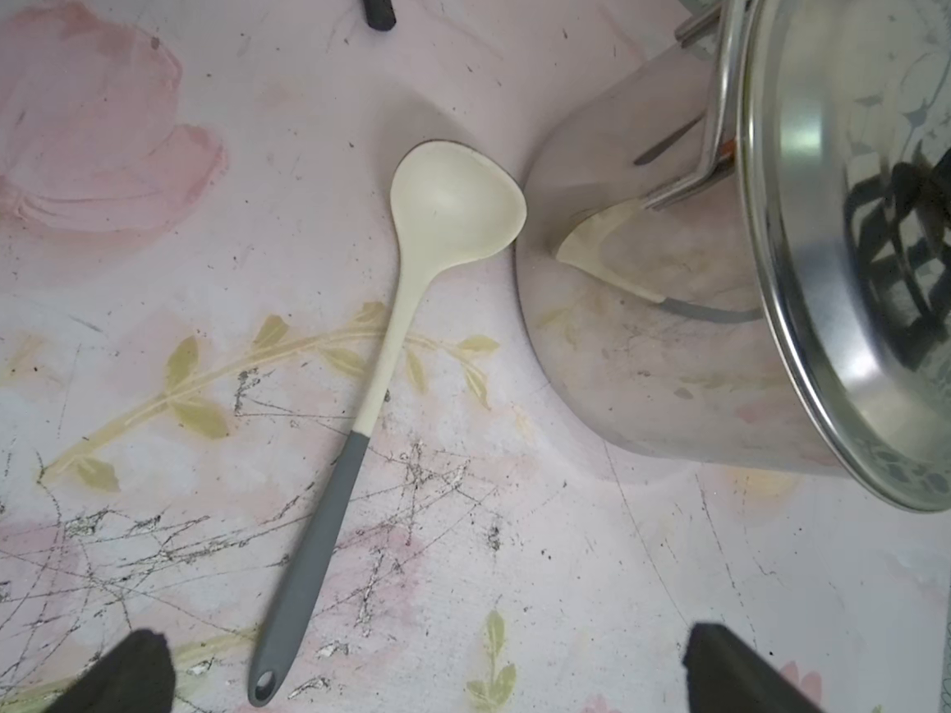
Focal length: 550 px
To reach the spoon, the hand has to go right.
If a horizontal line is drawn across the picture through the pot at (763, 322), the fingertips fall below it.
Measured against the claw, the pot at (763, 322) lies right.
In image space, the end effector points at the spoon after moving up.
